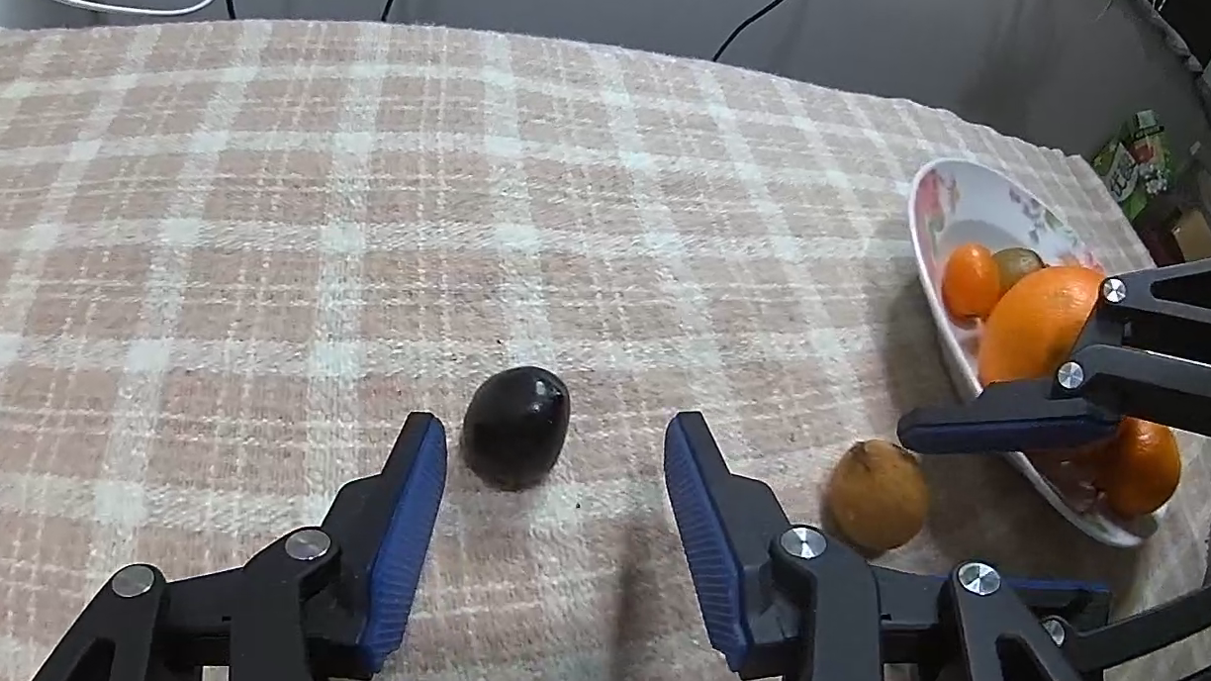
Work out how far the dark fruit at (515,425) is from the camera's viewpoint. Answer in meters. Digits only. 0.121
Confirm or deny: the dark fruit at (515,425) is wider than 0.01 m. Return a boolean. True
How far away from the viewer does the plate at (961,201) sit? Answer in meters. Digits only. 0.219
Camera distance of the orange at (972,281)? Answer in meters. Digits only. 0.189
